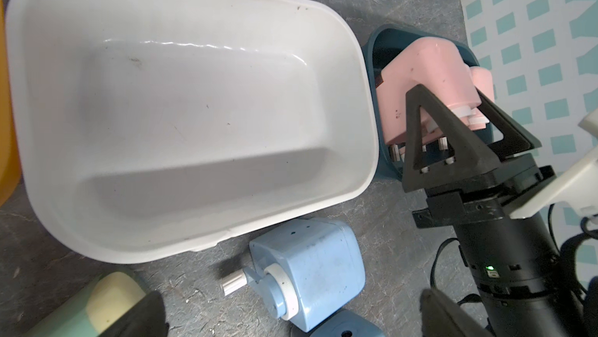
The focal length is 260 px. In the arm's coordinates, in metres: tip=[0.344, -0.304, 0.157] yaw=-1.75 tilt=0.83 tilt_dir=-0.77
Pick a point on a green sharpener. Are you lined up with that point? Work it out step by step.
Green sharpener: pixel (76, 333)
Going straight down, the gripper lands at: (199, 256)
Offset right in the picture ≈ -0.067 m
Offset up in the picture ≈ -0.015 m
Picture right, in the arm's axes = (cos(yaw), sin(yaw)) = (cos(-1.75), sin(-1.75)) = (-0.178, -0.984)
Picture up, in the arm's axes = (-sin(yaw), cos(yaw)) = (0.984, -0.178)
Move = offset right × picture right + offset up × picture up = -0.067 × (-0.178, -0.984) + (-0.015) × (0.984, -0.178) = (-0.003, 0.069) m
Goal = tip + move = (0.344, -0.304) + (-0.003, 0.069) = (0.341, -0.235) m
Length of the move = √((-0.003)² + 0.069²) = 0.069 m
Lined up (within 0.02 m)? 0.069 ≥ 0.02, so no
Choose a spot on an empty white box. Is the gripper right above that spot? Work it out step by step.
Empty white box: pixel (36, 160)
Going straight down, the gripper lands at: (199, 256)
Offset right in the picture ≈ -0.092 m
Offset up in the picture ≈ 0.055 m
Picture right, in the arm's axes = (cos(yaw), sin(yaw)) = (cos(-1.75), sin(-1.75)) = (-0.178, -0.984)
Picture up, in the arm's axes = (-sin(yaw), cos(yaw)) = (0.984, -0.178)
Move = offset right × picture right + offset up × picture up = -0.092 × (-0.178, -0.984) + 0.055 × (0.984, -0.178) = (0.070, 0.081) m
Goal = tip + move = (0.344, -0.304) + (0.070, 0.081) = (0.414, -0.223) m
Length of the move = √(0.070² + 0.081²) = 0.107 m
Lined up (within 0.02 m)? 0.107 ≥ 0.02, so no
